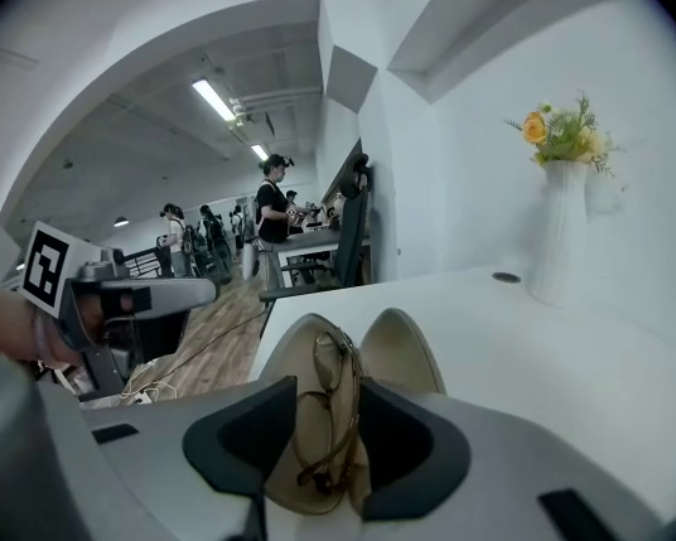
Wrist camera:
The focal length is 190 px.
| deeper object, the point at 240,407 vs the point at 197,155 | the point at 197,155 |
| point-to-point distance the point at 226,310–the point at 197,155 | 4.08 m |
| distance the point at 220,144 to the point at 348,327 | 5.29 m |
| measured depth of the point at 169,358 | 1.31 m |
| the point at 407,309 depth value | 0.31 m |
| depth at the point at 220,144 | 3.58 m |
